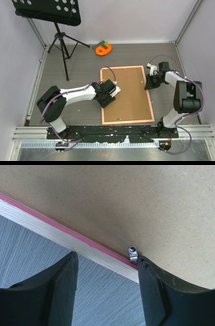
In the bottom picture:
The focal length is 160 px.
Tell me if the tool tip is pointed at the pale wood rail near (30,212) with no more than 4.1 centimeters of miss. no
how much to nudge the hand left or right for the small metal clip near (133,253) right: 23 millimeters
